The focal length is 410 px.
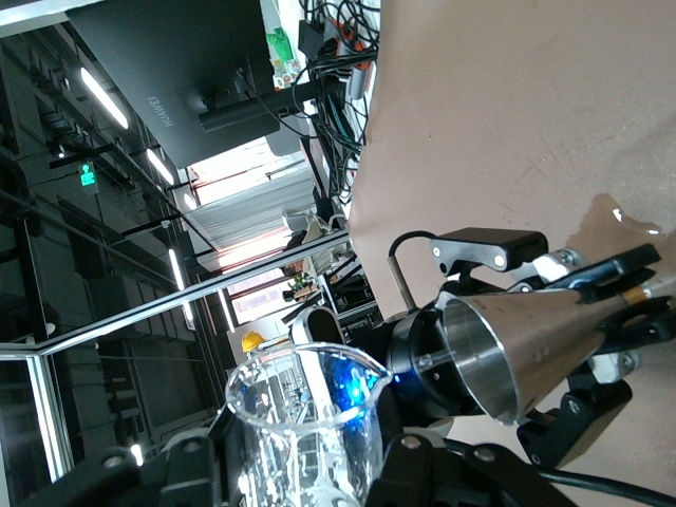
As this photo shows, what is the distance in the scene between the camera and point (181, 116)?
0.943 meters

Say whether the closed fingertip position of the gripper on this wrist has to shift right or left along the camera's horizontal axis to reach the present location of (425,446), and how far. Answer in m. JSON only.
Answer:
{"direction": "right", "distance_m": 0.034}

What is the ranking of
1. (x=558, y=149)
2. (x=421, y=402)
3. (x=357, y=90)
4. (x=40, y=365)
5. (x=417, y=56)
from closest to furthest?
(x=421, y=402)
(x=558, y=149)
(x=417, y=56)
(x=357, y=90)
(x=40, y=365)

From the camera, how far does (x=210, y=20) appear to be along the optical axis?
29.54 inches

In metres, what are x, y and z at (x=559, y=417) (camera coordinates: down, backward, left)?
(0.075, -0.187, -0.101)

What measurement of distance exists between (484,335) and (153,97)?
90.6cm

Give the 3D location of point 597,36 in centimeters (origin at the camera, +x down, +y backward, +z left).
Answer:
(-14.6, -27.1, -17.2)

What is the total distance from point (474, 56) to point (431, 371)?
0.321 m

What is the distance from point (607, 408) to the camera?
0.174m

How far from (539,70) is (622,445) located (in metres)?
0.365

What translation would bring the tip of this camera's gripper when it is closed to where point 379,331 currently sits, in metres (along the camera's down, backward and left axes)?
(-0.004, -0.137, -0.040)

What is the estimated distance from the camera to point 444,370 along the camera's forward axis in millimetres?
247

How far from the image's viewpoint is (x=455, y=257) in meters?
0.228

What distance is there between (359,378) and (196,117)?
3.144 ft

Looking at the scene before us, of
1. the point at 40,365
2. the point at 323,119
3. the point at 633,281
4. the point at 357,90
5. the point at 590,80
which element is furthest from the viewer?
the point at 40,365

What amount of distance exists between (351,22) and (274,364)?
703 millimetres

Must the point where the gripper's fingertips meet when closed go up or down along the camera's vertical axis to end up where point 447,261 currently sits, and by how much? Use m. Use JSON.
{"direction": "up", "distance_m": 0.056}

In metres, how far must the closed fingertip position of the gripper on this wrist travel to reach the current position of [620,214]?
0.278

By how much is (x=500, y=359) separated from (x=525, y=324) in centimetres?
2.6

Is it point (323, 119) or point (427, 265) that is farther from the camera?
point (323, 119)

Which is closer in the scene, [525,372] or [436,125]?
[525,372]

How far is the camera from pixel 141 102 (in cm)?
86.1

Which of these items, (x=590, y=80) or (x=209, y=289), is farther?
(x=209, y=289)

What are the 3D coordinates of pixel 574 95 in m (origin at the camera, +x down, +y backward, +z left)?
(-0.121, -0.306, -0.177)

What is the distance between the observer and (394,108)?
652mm

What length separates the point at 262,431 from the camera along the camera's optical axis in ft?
0.407

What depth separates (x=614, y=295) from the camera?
156 millimetres
